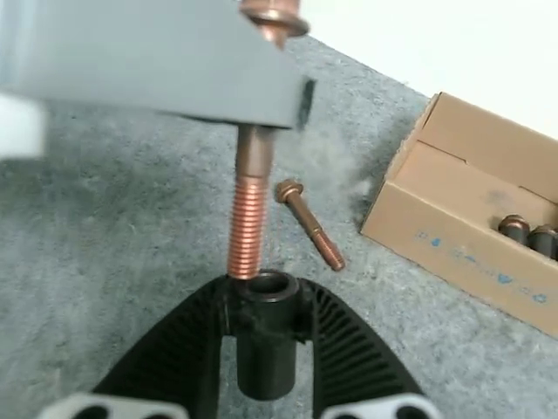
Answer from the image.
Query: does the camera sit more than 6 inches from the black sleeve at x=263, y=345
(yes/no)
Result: no
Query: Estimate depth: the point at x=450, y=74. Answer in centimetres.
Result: Its depth is about 42.7 centimetres.
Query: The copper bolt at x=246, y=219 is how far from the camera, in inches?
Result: Somewhere near 4.1 inches.
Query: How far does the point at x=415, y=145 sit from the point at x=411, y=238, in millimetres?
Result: Close to 143 millimetres.
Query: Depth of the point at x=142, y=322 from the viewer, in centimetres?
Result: 20.5 centimetres, roughly.
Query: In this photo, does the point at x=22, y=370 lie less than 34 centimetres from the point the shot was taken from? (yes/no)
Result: yes
